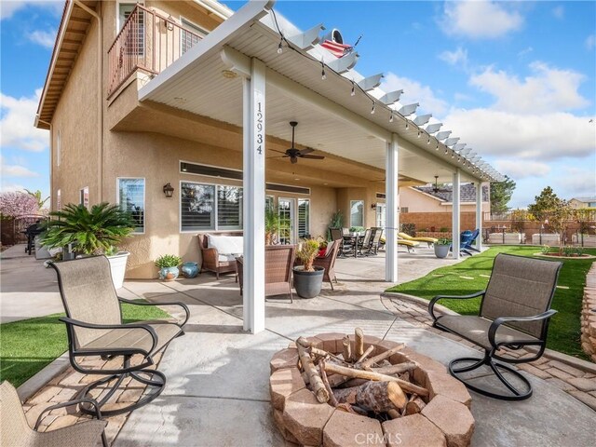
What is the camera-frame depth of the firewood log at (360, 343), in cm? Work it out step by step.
Edges: (358, 327), (359, 358)
True span across the line of sight ≈ 25.9 cm
Span in pixels = √((359 - 358)² + (358 - 327)²) = 31 px
Focal length ≈ 290 px
Distance from the camera = focal length · true span / span in pixels = 290 · 25.9 / 31 = 242.3 cm
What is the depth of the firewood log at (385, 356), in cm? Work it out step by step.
Edges: (362, 367), (404, 344)
True span across the line of sight ≈ 39.3 cm
Span in pixels = √((404 - 362)² + (367 - 344)²) = 48 px
Distance from the camera = focal length · true span / span in pixels = 290 · 39.3 / 48 = 237.4 cm
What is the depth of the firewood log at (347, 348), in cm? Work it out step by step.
Edges: (347, 335), (347, 361)
True span across the line of sight ≈ 22.7 cm
Span in pixels = 361 - 335 = 26 px
Distance from the camera = focal length · true span / span in pixels = 290 · 22.7 / 26 = 253.2 cm
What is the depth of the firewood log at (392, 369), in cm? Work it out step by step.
Edges: (373, 371), (416, 363)
True span across the line of sight ≈ 32.8 cm
Span in pixels = √((416 - 373)² + (371 - 363)²) = 44 px
Distance from the camera = focal length · true span / span in pixels = 290 · 32.8 / 44 = 216.2 cm
